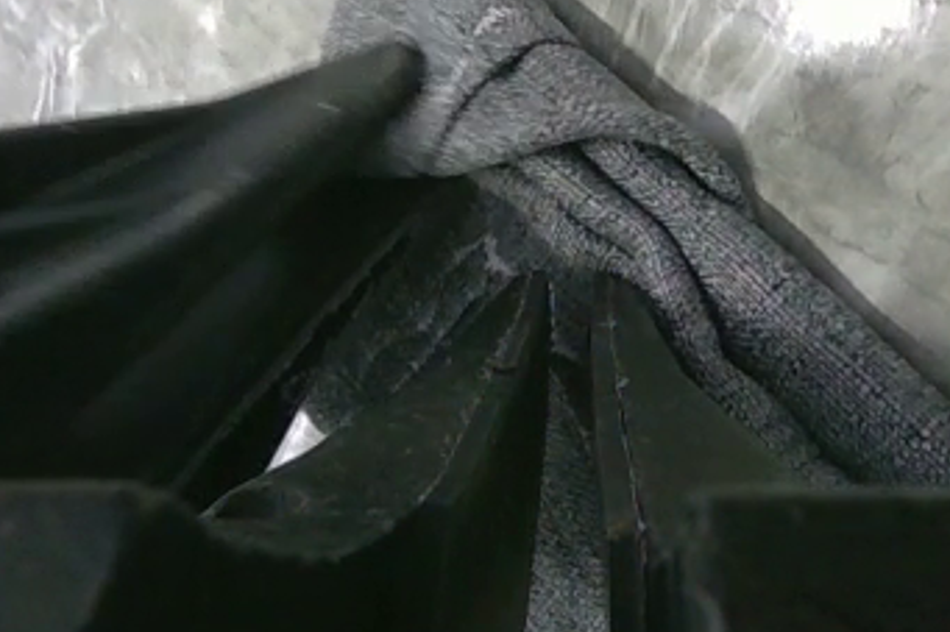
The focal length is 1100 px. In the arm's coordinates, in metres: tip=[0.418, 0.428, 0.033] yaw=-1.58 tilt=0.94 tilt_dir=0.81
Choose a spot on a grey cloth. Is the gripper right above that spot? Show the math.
Grey cloth: at (594, 185)
Spot straight below the gripper: (567, 307)
Offset right in the image: about 0.003 m
Offset up in the image: about 0.017 m
Image right, in the arm's axes = (cos(yaw), sin(yaw)) = (cos(-1.58), sin(-1.58)) = (-0.009, -1.000)
Image up, in the arm's axes = (-sin(yaw), cos(yaw)) = (1.000, -0.009)
Move = offset right * image right + offset up * image up = 0.003 * (-0.009, -1.000) + 0.017 * (1.000, -0.009) = (0.017, -0.003) m
Goal = tip + move = (0.418, 0.428) + (0.017, -0.003) = (0.435, 0.425) m
Length of the move = sqrt(0.017^2 + (-0.003)^2) = 0.017 m
Lined up (within 0.02 m)? 0.017 < 0.02, so yes
